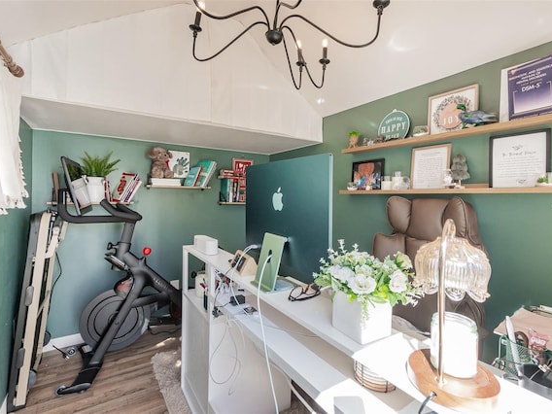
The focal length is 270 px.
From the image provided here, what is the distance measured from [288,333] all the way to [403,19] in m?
1.94

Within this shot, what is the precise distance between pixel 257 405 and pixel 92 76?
2.36m

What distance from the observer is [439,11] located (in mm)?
1534

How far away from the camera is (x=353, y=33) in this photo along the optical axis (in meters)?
1.86

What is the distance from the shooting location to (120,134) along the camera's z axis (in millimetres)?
2570

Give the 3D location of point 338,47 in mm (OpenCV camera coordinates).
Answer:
(478, -1221, 2030)

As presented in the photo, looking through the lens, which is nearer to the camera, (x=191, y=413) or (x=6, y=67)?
(x=6, y=67)

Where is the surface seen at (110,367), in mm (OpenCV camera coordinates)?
(-1363, 1323, 2173)

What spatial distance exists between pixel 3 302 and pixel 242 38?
2622 millimetres

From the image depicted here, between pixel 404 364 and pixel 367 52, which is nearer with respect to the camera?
pixel 404 364

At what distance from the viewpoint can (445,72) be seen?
1825 mm

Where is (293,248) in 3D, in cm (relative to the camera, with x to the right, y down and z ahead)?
(7, 17, 109)

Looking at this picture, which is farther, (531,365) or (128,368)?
(128,368)

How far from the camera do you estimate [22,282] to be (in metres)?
1.85

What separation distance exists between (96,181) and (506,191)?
291cm

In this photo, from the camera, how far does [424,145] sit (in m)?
1.96

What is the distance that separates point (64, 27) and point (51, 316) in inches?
94.6

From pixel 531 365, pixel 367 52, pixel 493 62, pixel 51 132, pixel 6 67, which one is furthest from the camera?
pixel 51 132

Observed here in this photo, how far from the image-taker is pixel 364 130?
94.5 inches

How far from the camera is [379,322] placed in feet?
2.57

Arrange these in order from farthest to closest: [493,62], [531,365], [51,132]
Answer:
[51,132], [493,62], [531,365]

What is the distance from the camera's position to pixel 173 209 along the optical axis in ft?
9.76

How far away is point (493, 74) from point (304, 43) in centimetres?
133
